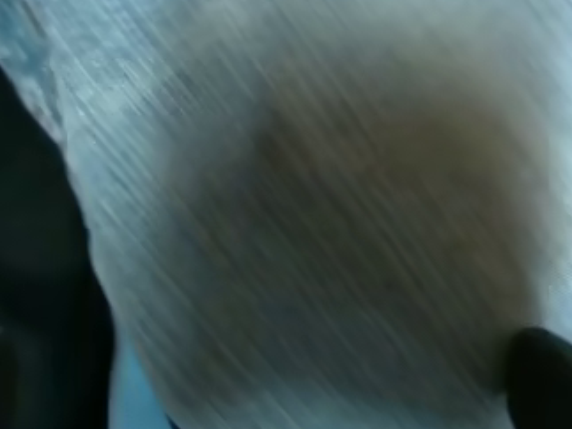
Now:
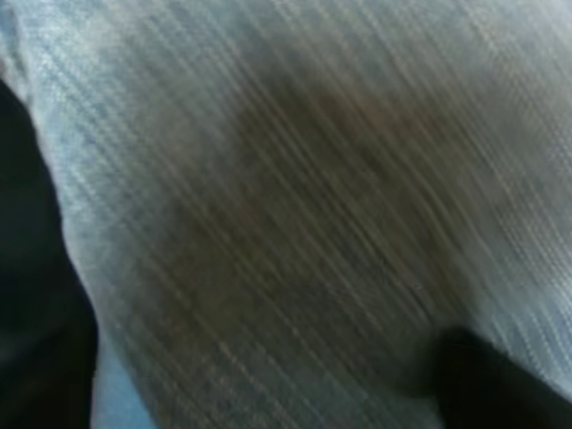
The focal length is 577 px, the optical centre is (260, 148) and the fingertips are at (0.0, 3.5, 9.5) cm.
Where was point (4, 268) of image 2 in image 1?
[33, 279]
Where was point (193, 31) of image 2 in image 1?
[198, 96]
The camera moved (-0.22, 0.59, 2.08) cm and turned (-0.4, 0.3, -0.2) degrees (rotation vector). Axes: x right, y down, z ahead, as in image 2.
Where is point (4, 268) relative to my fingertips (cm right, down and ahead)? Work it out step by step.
Same point in image 1: (33, 279)
Lens distortion: small
Without the rotation = (33, 279) rotated by (0.4, -0.3, 0.2) degrees = (29, 274)
Disparity in x = 29 - 4 = 25 px
Pixels from centre = 29 - 260 = -231 px
Depth = (focal length * move right - pixels from centre * move ahead) / disparity = (577 * (-0.22) - (-231) * 2.08) / 25 = (-126.94 - (-480.48)) / 25 = 353.54 / 25 = 14.1 cm
Right of the camera = (x - centre x) * depth / focal length = (4 - 260) * 14.1 / 577 = -6.3 cm
Down from the camera = (y - centre y) * depth / focal length = (268 - 148) * 14.1 / 577 = 2.9 cm
From the fingertips = (right, down, depth) - fingertips = (-6.3, 2.9, 14.1) - (0.0, 3.5, 9.5) = (-6.3, -0.6, 4.6) cm
Is that point where the fingertips would close? no
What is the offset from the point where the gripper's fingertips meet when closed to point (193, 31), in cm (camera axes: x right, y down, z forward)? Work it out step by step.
Same point in image 1: (198, 96)
Lens distortion: small
Without the rotation = (198, 96) rotated by (0.4, -0.3, 0.2) degrees = (195, 92)
Disparity in y = 92 - 31 = 61 px
Pixels from centre = 92 - 148 = -56 px
Depth = (focal length * move down - pixels from centre * move ahead) / disparity = (577 * 0.59 - (-56) * 2.08) / 61 = (340.43 - (-116.48)) / 61 = 456.91 / 61 = 7.5 cm
Right of the camera = (x - centre x) * depth / focal length = (193 - 260) * 7.5 / 577 = -0.9 cm
Down from the camera = (y - centre y) * depth / focal length = (31 - 148) * 7.5 / 577 = -1.5 cm
From the fingertips = (right, down, depth) - fingertips = (-0.9, -1.5, 7.5) - (0.0, 3.5, 9.5) = (-0.9, -5.0, -2.0) cm
Is that point where the fingertips would close? no
